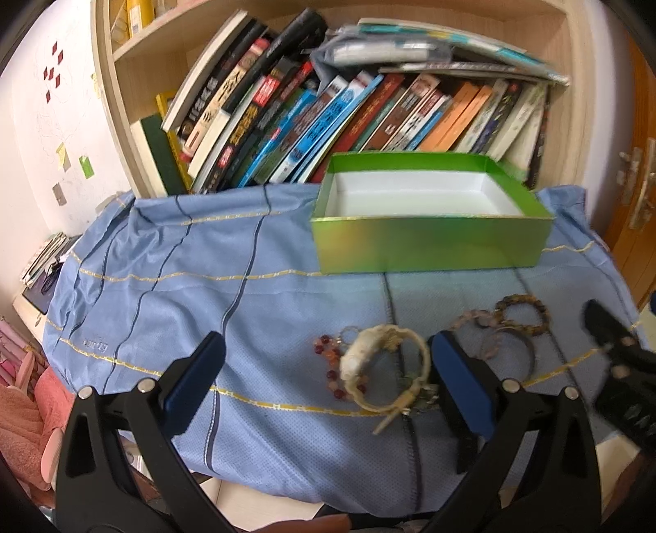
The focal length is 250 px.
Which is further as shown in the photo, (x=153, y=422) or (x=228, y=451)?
(x=228, y=451)

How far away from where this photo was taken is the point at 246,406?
17.1 centimetres

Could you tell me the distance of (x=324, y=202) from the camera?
304mm

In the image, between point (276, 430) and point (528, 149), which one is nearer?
point (276, 430)

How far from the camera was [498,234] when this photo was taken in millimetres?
218

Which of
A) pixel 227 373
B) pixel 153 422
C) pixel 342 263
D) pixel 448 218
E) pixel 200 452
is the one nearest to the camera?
pixel 153 422

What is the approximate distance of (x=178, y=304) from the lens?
0.894 feet

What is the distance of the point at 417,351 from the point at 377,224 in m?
0.122

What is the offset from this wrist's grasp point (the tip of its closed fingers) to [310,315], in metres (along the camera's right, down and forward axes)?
(-0.017, 0.019, 0.114)

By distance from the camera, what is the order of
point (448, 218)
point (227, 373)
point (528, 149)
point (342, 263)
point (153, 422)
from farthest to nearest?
1. point (528, 149)
2. point (342, 263)
3. point (448, 218)
4. point (227, 373)
5. point (153, 422)

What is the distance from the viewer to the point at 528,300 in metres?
0.207

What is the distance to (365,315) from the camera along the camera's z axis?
23.6 cm

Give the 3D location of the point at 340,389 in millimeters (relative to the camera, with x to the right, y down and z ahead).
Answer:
(10, 103, 183)

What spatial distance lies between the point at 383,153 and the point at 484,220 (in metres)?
0.218

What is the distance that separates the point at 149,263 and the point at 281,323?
29.6 centimetres

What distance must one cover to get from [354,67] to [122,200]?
1.688 feet

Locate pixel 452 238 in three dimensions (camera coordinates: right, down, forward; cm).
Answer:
(12.4, -2.3, 23.0)

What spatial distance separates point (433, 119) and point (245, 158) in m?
0.314

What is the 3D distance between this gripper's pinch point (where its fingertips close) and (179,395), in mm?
83

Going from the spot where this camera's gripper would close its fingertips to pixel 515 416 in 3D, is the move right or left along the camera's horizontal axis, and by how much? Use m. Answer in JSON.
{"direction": "right", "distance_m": 0.054}

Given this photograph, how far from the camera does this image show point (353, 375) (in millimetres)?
161

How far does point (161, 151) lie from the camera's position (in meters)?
0.370

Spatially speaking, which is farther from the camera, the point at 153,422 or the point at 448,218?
the point at 448,218

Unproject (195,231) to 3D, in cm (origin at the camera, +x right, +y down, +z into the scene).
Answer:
(-24.0, -5.3, 40.8)

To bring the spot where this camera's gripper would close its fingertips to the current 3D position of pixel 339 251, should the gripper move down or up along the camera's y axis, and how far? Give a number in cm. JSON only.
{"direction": "up", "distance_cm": 4.5}

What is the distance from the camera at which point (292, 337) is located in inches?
8.90

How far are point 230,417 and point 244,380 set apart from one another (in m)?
0.037
